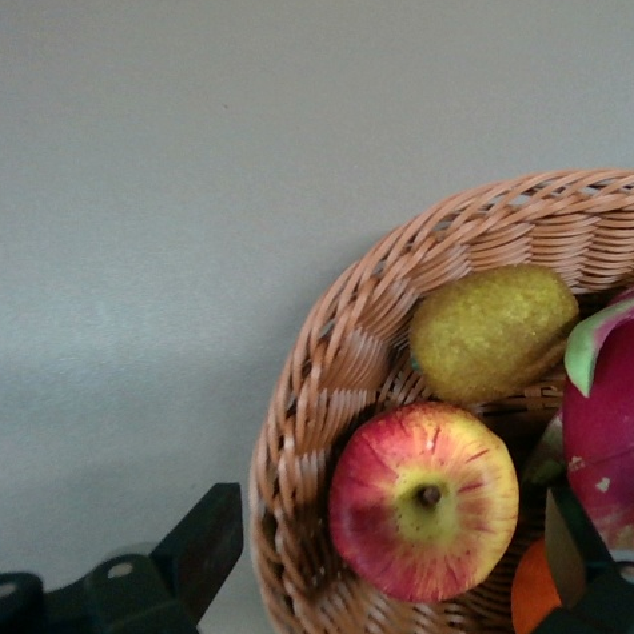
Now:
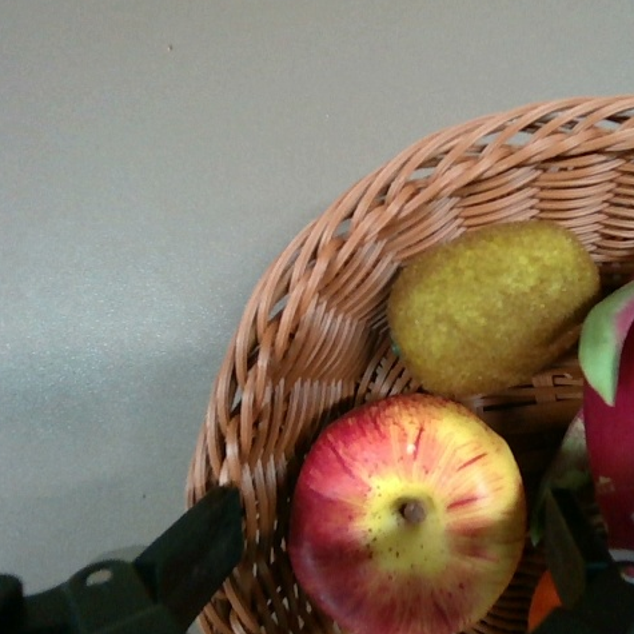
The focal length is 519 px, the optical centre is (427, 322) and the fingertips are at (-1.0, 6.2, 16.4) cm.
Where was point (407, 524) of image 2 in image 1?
[426, 504]
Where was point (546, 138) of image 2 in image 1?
[540, 201]
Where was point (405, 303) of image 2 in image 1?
[425, 329]
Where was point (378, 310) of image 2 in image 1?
[399, 332]
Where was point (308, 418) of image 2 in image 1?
[343, 420]
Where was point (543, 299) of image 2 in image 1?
[534, 328]
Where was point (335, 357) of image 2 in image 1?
[365, 370]
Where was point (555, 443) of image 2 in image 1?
[536, 437]
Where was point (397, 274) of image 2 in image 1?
[416, 304]
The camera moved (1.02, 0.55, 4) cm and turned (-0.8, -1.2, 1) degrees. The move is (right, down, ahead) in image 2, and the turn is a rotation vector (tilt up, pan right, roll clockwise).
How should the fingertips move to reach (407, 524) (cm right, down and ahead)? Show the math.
In image 1: (426, 504)
Lens distortion: small
Corrected for the turn = (426, 504) rotated by (0.8, 1.2, -1) degrees = (440, 496)
Disparity in x = 440 − 407 = 33 px
Pixels from centre = 440 − 427 = 13 px
Depth = (focal length × move right − pixels from centre × move ahead) / disparity = (519 × 1.02 − 13 × 4) / 33 = (529.38 − 52) / 33 = 477.38 / 33 = 14.5 cm
Right of the camera = (x − centre x) × depth / focal length = (407 − 427) × 14.5 / 519 = -0.6 cm
Down from the camera = (y − centre y) × depth / focal length = (524 − 322) × 14.5 / 519 = 5.6 cm
From the fingertips = (right, down, depth) − fingertips = (-0.6, 5.6, 14.5) − (-1.0, 6.2, 16.4) = (0.4, -0.6, -1.9) cm
Is that point where the fingertips would close? yes
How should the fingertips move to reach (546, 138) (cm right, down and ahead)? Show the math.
In image 1: (540, 201)
Lens distortion: small
Corrected for the turn = (540, 201) rotated by (0.8, 1.2, -1) degrees = (550, 191)
Disparity in y = 191 − 138 = 53 px
Pixels from centre = 191 − 322 = -131 px
Depth = (focal length × move down − pixels from centre × move ahead) / disparity = (519 × 0.55 − (-131) × 4) / 53 = (285.45 − (-524)) / 53 = 809.45 / 53 = 15.3 cm
Right of the camera = (x − centre x) × depth / focal length = (546 − 427) × 15.3 / 519 = 3.5 cm
Down from the camera = (y − centre y) × depth / focal length = (138 − 322) × 15.3 / 519 = -5.4 cm
From the fingertips = (right, down, depth) − fingertips = (3.5, -5.4, 15.3) − (-1.0, 6.2, 16.4) = (4.5, -11.6, -1.1) cm
Is that point where the fingertips would close? no
